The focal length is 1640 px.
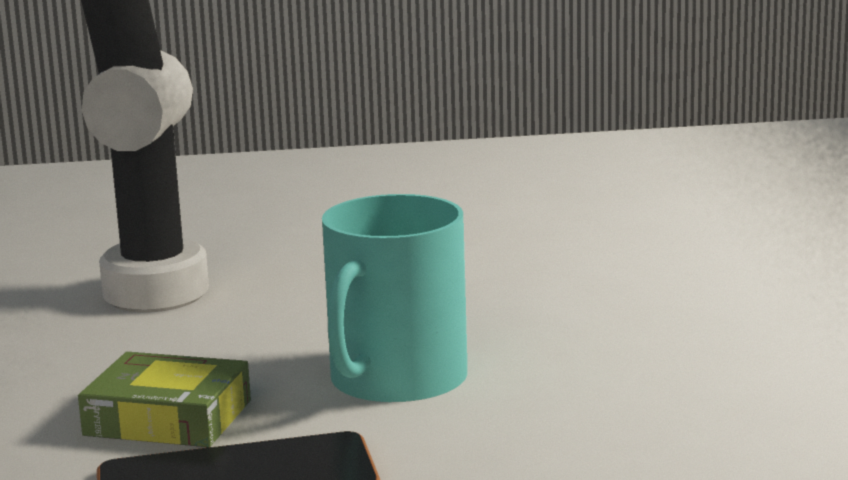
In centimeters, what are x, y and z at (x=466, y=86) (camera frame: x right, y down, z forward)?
(8.5, -30.7, 327.6)

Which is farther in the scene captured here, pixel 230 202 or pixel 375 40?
pixel 375 40

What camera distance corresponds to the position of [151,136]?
1.161m

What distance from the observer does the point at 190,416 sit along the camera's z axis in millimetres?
982

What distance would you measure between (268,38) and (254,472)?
226.9 cm

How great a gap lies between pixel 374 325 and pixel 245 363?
0.283ft

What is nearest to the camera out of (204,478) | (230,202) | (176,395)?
(204,478)

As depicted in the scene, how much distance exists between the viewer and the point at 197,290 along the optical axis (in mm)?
1216

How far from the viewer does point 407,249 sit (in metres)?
1.007

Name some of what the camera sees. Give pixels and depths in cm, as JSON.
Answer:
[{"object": "box", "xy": [165, 399], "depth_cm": 98.5}]

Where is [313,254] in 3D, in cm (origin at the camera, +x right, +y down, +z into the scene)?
(-8.9, 1.2, 131.4)

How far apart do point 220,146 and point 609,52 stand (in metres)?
0.815

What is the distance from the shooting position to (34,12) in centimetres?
299.8

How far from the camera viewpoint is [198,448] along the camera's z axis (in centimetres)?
98.6

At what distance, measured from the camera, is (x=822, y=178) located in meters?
1.463

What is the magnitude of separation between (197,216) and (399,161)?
230 millimetres

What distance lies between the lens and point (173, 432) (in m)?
0.989

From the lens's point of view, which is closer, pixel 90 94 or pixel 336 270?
pixel 336 270
